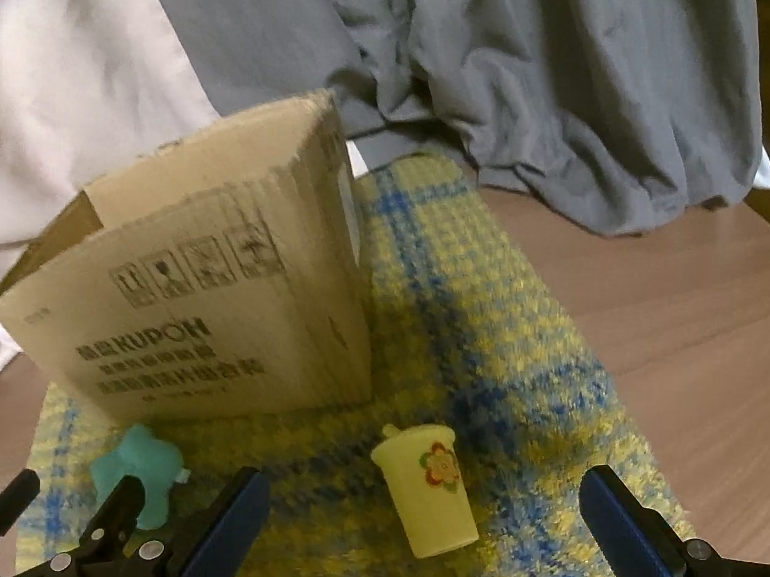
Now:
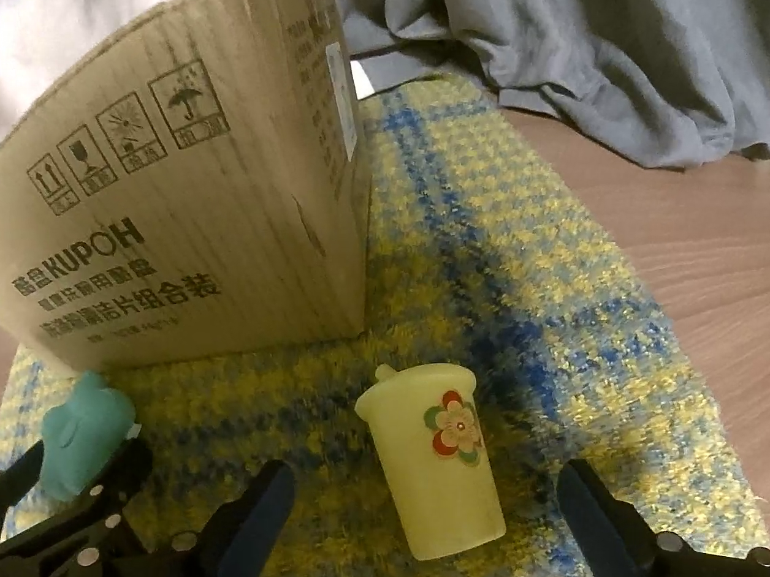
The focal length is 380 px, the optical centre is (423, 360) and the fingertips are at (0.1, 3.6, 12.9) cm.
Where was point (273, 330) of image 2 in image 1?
[304, 398]
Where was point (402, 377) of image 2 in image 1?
[404, 434]
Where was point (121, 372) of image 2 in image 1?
[163, 424]
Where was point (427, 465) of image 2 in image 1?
[422, 493]
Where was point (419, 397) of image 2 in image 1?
[416, 447]
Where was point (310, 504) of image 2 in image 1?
[337, 526]
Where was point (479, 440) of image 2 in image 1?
[457, 475]
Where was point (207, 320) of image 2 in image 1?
[251, 390]
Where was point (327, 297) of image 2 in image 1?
[347, 376]
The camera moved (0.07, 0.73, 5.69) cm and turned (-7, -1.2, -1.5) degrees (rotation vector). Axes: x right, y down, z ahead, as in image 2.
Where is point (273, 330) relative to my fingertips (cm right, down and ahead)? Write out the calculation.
In image 1: (304, 398)
Lens distortion: too large to triangulate
Depth by eye ≈ 15.6 cm
Right of the camera ≈ -6.5 cm
Down from the camera ≈ -1.3 cm
From the fingertips = (right, down, depth) − fingertips = (-6.5, -1.3, 15.6) − (0.1, 3.6, 12.9) = (-6.6, -4.9, 2.7) cm
Between the fingers? no
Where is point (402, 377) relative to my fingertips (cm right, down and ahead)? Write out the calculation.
In image 1: (404, 434)
Lens distortion: small
Without the rotation = (404, 434) rotated by (7, 1.2, 1.5) degrees = (411, 386)
Disparity in x = 411 − 402 = 9 px, too small to triangulate
Depth by eye ≈ 11.4 cm
Right of the camera = (x − centre x) × depth / focal length = (402 − 423) × 11.4 / 380 = -0.6 cm
Down from the camera = (y − centre y) × depth / focal length = (377 − 360) × 11.4 / 380 = 0.5 cm
From the fingertips = (right, down, depth) − fingertips = (-0.6, 0.5, 11.4) − (0.1, 3.6, 12.9) = (-0.7, -3.1, -1.5) cm
Between the fingers? no
